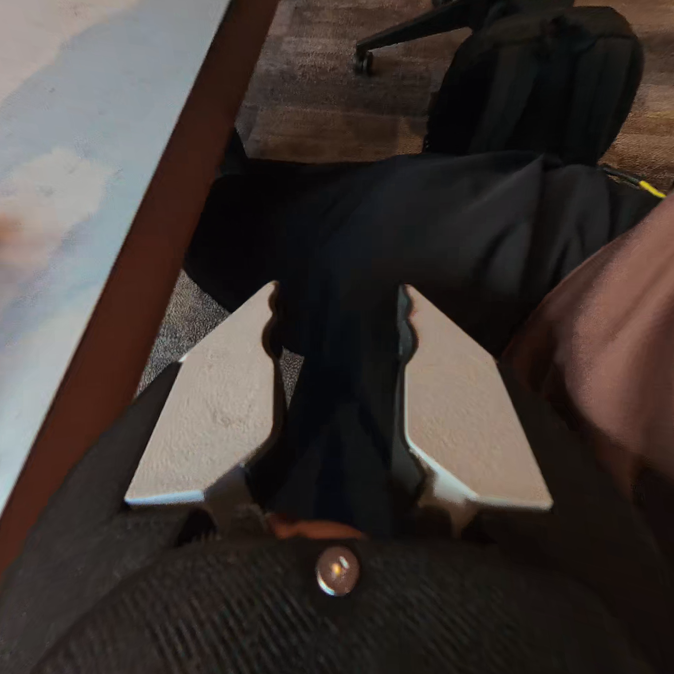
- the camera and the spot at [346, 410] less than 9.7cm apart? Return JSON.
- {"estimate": false}
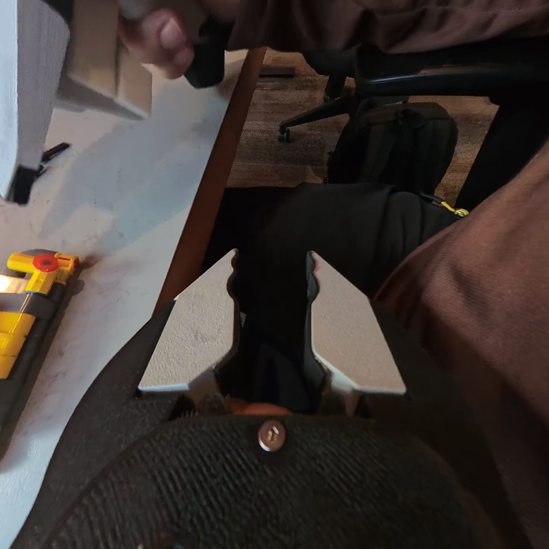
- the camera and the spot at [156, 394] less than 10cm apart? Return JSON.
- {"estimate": true}
